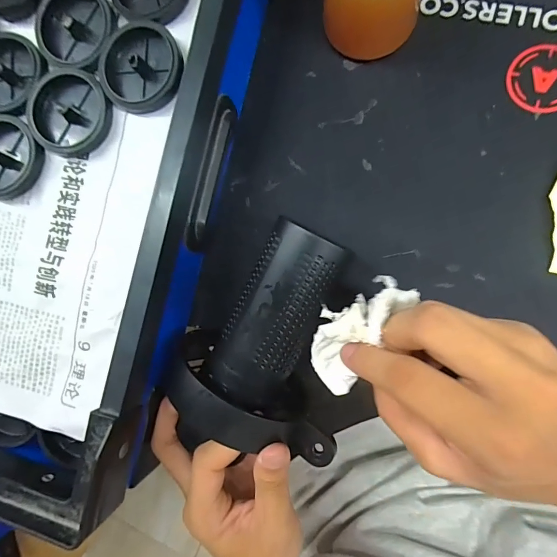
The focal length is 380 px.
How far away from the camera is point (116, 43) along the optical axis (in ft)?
0.761

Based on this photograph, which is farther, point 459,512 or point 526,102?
point 459,512

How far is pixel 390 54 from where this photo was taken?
0.896 feet

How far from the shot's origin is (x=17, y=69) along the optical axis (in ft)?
0.835

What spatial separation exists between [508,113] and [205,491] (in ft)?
1.039

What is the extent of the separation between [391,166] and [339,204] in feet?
0.153

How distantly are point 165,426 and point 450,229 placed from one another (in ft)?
0.784

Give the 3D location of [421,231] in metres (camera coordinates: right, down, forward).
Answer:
(0.101, -0.033, 0.266)

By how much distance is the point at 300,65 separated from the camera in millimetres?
287

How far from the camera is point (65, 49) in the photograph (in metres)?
0.249

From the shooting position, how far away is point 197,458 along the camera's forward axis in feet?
0.743

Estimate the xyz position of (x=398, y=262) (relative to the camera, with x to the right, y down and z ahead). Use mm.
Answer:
(84, -11, 264)

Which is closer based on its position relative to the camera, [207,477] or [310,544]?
[207,477]

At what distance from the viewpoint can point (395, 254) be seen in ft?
0.870

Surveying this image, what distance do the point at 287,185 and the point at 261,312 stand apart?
0.106m

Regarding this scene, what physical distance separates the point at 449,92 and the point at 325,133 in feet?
0.299

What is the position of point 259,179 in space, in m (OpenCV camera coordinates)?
(-0.014, -0.075, 0.284)

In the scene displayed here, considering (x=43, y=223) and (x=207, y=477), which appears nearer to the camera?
(x=207, y=477)

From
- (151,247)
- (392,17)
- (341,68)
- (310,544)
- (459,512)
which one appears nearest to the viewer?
(151,247)

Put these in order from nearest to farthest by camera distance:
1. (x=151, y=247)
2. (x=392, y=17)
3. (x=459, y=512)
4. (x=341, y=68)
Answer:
(x=151, y=247)
(x=392, y=17)
(x=341, y=68)
(x=459, y=512)

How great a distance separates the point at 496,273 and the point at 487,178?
6.6 centimetres

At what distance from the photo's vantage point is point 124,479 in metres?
0.234

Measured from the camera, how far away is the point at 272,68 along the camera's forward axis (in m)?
0.292
